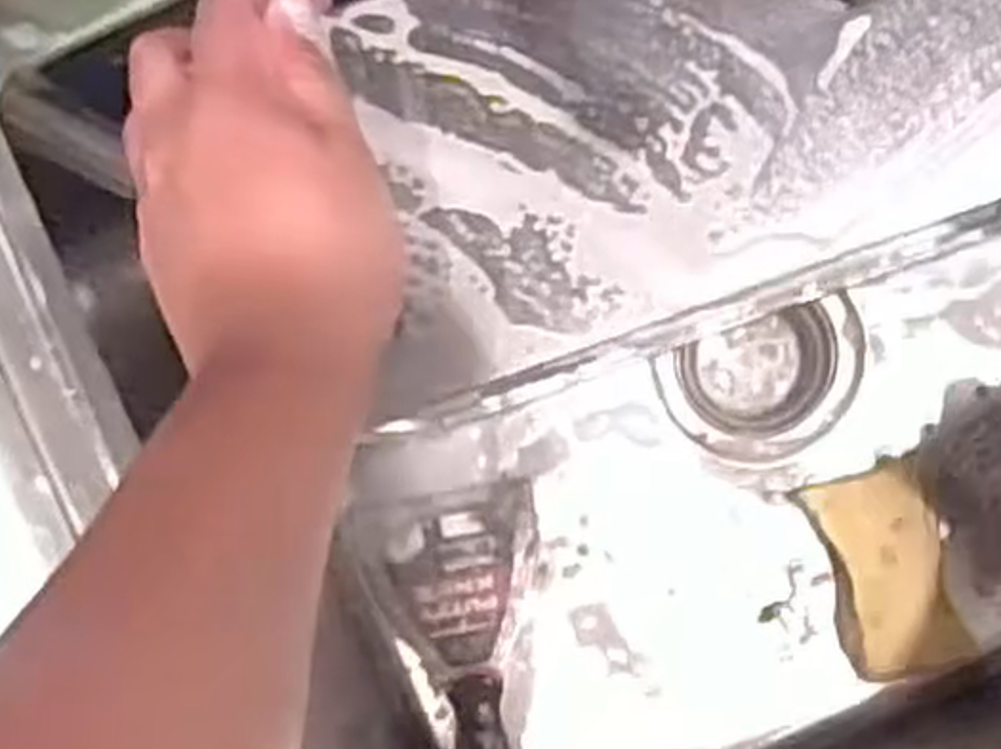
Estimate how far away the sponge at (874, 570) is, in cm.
73.6
